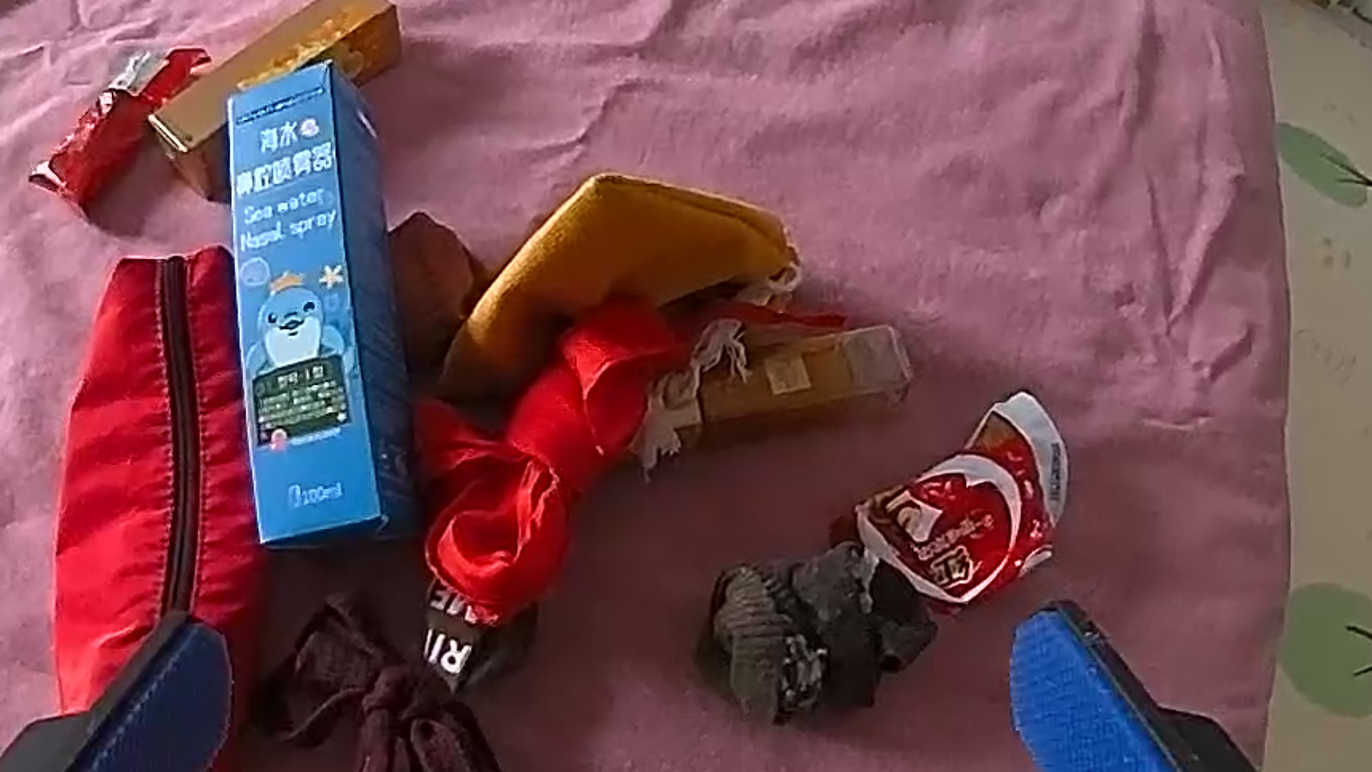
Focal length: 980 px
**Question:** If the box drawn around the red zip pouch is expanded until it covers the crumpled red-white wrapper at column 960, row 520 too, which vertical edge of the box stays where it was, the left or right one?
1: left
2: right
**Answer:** 1

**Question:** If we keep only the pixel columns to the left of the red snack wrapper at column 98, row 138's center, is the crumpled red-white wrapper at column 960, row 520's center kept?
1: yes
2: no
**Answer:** 2

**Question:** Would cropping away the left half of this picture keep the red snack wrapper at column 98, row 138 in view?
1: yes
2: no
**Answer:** 2

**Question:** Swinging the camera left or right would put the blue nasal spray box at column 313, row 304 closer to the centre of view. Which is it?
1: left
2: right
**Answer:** 1

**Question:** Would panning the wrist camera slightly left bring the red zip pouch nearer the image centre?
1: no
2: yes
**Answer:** 2

